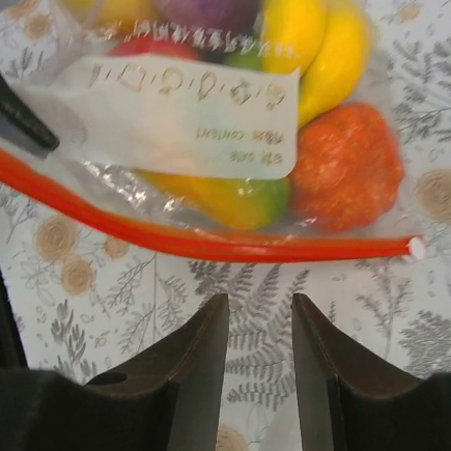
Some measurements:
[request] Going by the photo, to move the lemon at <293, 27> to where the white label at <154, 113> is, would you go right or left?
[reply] Left
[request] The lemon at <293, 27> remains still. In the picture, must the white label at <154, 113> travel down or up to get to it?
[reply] Up
